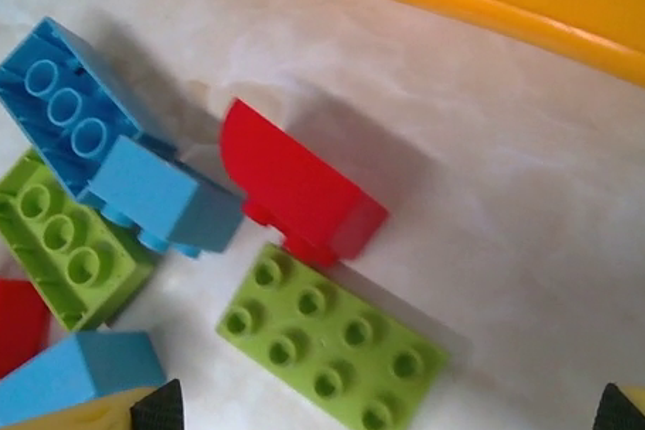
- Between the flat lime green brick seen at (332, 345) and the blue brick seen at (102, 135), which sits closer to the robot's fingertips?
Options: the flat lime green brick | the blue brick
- the flat lime green brick
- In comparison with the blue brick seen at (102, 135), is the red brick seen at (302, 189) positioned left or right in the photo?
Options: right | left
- right
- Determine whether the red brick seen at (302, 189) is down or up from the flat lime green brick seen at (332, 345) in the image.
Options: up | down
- up
